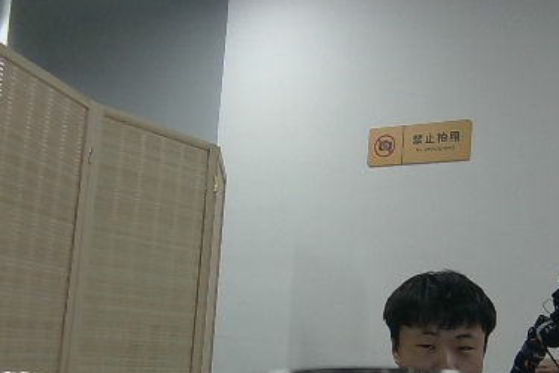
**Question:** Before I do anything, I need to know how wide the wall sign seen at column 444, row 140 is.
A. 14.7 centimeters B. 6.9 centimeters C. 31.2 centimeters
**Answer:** A. 14.7 centimeters

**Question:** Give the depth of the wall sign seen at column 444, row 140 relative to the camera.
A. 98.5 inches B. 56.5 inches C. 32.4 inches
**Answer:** A. 98.5 inches

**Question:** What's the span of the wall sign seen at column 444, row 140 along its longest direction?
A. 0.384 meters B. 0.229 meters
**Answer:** A. 0.384 meters

